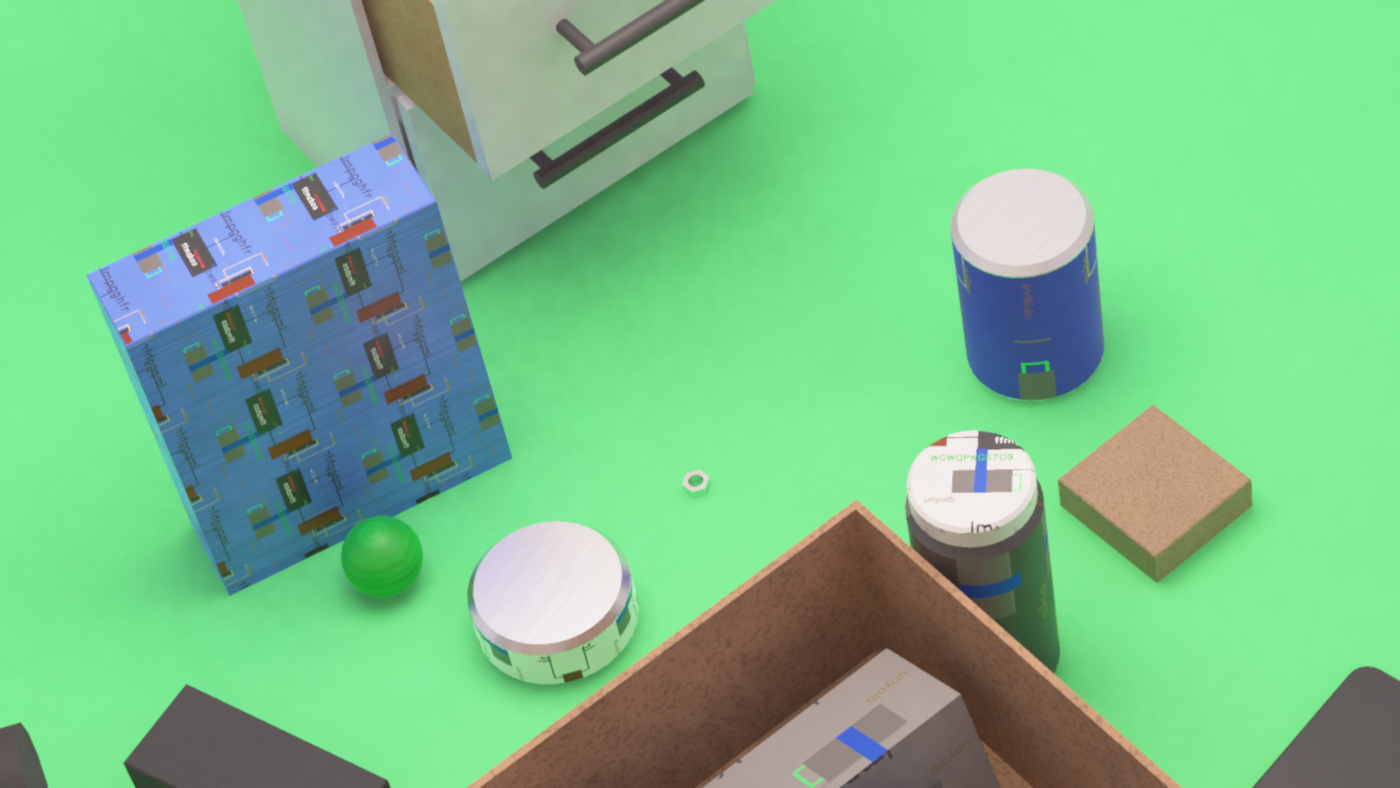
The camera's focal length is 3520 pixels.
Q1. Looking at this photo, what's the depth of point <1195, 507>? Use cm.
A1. 179 centimeters.

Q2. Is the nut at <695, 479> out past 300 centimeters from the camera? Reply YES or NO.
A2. NO.

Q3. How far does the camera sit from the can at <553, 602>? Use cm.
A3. 179 centimeters.

